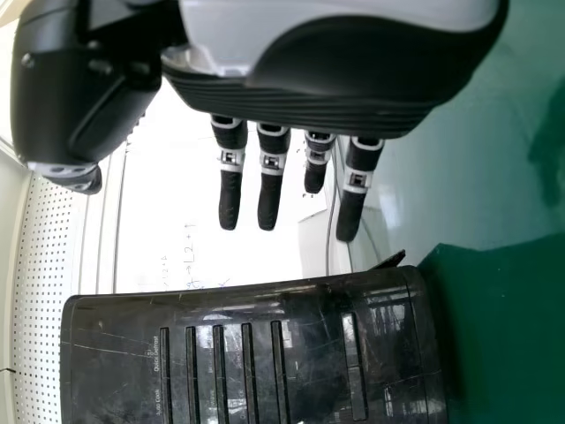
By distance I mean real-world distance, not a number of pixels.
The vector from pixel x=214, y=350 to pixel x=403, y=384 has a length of 116 millimetres.
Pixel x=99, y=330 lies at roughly 181 millimetres from the camera.
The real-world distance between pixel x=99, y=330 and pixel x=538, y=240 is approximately 248 millimetres.
